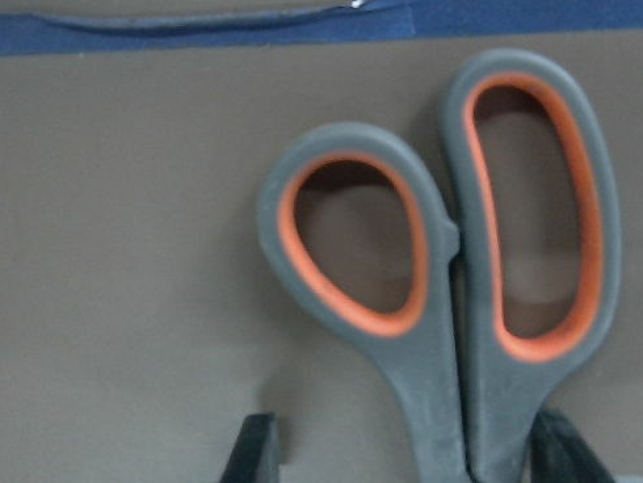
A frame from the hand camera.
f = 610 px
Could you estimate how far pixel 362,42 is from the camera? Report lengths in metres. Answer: 0.138 m
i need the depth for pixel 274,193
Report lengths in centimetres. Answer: 14.4 cm
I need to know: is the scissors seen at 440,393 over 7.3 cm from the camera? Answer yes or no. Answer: yes
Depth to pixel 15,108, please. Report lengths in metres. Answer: 0.146 m
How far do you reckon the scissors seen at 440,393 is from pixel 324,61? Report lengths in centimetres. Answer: 8.2 cm
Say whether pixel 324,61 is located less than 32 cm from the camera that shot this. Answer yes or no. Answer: yes
